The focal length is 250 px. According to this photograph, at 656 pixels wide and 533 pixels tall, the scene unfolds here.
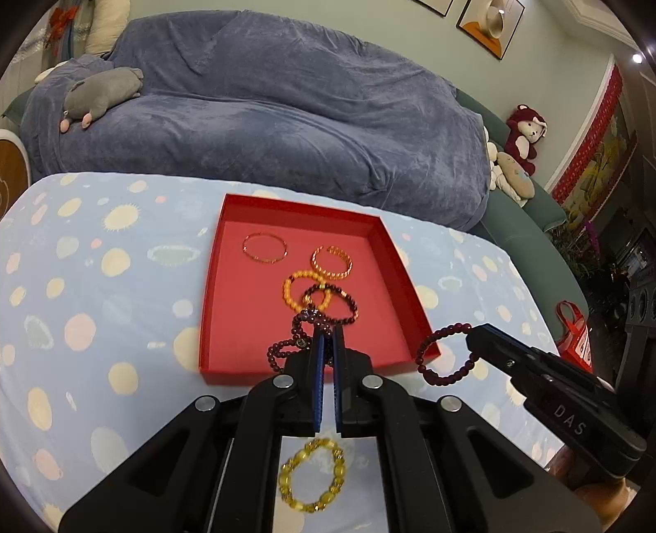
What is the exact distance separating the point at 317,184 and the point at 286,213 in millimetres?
556

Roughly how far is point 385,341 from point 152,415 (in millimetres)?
274

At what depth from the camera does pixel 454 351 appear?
0.323 metres

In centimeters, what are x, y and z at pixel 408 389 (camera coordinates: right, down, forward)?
(9.5, 14.4, 26.4)

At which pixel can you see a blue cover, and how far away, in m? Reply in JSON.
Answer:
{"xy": [266, 101], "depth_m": 0.940}

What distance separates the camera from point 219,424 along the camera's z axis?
0.062 metres

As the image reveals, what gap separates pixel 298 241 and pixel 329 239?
0.052 meters

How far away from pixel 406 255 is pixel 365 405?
1.302ft

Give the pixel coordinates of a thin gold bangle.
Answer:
(265,246)

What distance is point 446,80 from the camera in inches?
48.55

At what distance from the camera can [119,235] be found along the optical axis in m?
0.265

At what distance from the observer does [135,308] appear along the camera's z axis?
0.714ft

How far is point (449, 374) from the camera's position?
0.967 feet

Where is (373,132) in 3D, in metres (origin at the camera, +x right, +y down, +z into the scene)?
(0.217, -0.646, 1.086)

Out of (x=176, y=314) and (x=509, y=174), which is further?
(x=509, y=174)

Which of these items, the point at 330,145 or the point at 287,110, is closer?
the point at 330,145

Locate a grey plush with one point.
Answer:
(103, 95)

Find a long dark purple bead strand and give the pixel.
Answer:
(293,342)

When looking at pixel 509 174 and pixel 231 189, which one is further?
pixel 509 174

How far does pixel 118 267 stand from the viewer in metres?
0.238

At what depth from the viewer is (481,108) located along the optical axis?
54.26 inches

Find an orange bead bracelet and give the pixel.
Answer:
[293,293]

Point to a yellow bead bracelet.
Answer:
(313,480)
